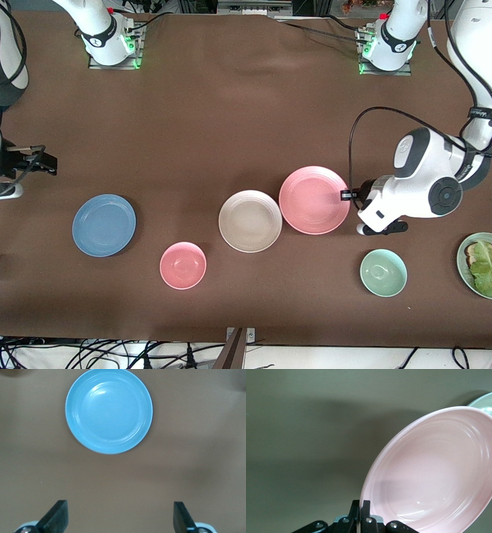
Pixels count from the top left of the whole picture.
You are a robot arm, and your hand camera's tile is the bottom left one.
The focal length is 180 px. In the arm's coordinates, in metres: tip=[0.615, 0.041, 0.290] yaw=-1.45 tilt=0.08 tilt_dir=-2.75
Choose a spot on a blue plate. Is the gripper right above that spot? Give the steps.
Blue plate: pixel (108, 410)
Where the gripper would land: (126, 443)
Offset right in the image ≈ -0.040 m
Offset up in the image ≈ 0.078 m
Image right, in the arm's axes = (cos(yaw), sin(yaw)) = (cos(-1.45), sin(-1.45)) = (0.121, -0.993)
Image up, in the arm's axes = (-sin(yaw), cos(yaw)) = (0.993, 0.121)
Move = offset right * image right + offset up * image up = -0.040 * (0.121, -0.993) + 0.078 * (0.993, 0.121) = (0.073, 0.049) m
Goal = tip + move = (0.615, 0.041) + (0.073, 0.049) = (0.688, 0.090) m
Length of the move = sqrt(0.073^2 + 0.049^2) = 0.088 m
Lined up (within 0.02 m)? 0.088 >= 0.02, so no
